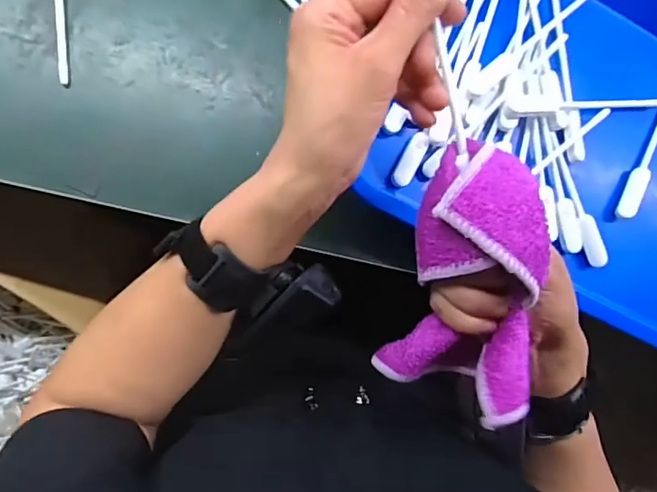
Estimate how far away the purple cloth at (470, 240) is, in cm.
27.8
